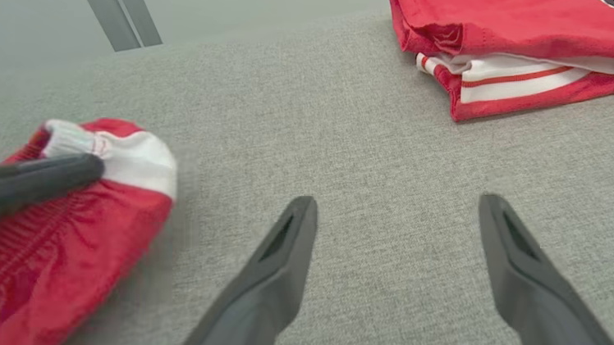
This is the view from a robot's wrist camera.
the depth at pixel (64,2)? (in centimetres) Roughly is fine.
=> Approximately 68 centimetres.
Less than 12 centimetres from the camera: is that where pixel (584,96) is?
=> No.
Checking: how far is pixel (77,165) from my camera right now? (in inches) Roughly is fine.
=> Approximately 7 inches.
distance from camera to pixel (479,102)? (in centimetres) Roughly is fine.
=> Approximately 22 centimetres.
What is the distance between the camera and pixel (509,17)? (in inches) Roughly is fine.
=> Approximately 10 inches.
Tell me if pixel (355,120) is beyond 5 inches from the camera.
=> Yes.
